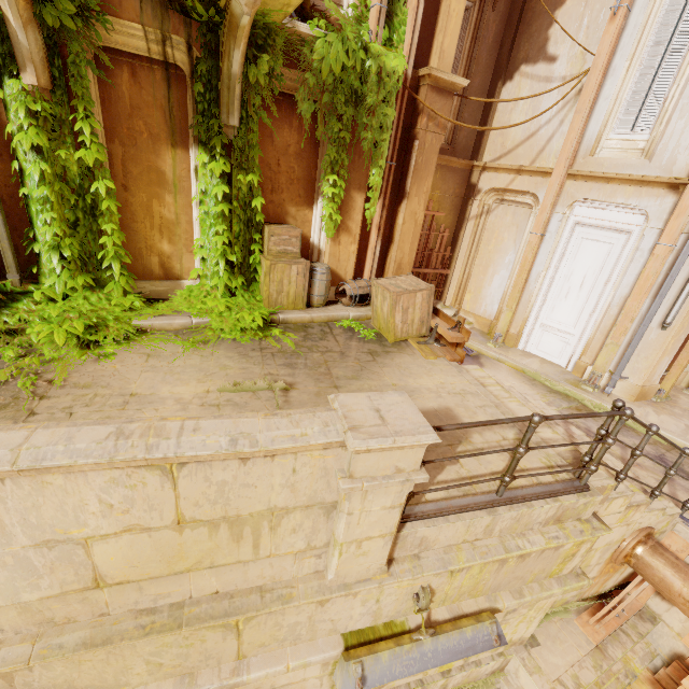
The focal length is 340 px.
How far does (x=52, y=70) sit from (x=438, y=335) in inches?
273

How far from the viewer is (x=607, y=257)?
26.3 feet

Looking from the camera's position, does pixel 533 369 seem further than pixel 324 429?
Yes

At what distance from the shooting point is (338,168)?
6410mm

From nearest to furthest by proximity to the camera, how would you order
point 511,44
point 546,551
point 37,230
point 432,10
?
1. point 546,551
2. point 37,230
3. point 432,10
4. point 511,44

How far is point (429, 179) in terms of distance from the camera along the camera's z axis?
7445 millimetres

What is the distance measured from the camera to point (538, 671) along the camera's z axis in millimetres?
4531

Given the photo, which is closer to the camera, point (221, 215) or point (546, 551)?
point (546, 551)

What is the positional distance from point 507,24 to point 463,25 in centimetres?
107

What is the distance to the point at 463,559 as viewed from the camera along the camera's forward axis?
125 inches

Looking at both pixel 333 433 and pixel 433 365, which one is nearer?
pixel 333 433

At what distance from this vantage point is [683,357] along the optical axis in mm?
7809

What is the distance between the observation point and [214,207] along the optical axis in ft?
19.1

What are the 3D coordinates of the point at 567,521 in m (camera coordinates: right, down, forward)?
(2.39, 1.90, 3.69)

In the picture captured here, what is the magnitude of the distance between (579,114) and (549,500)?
8.25 m

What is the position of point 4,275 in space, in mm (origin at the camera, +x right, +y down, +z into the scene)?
(-5299, -1083, 5375)

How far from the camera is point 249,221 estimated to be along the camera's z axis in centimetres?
630

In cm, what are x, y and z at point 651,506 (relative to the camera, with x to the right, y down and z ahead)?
(413, 218, 463)

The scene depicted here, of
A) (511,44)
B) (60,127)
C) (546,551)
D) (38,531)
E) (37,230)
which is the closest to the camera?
(38,531)

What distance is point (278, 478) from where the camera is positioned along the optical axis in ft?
7.36

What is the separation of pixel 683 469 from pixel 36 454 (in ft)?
29.6

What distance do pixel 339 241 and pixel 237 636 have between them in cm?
636

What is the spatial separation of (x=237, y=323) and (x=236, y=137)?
3.00 meters
